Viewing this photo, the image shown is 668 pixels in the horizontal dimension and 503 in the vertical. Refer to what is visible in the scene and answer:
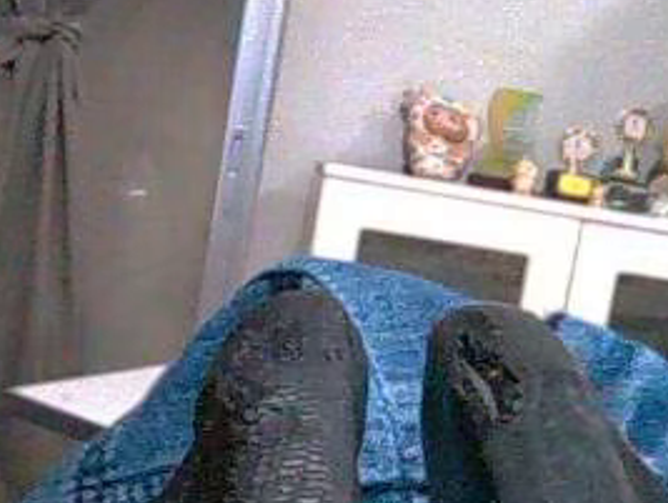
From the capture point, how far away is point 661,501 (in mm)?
67

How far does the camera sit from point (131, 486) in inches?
4.70

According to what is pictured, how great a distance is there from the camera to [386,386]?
0.112 m

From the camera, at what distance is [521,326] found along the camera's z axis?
86mm

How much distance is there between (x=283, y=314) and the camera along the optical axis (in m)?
0.084

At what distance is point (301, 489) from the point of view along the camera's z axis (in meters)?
0.064

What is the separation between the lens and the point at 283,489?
0.209 ft

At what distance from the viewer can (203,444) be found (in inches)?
2.74
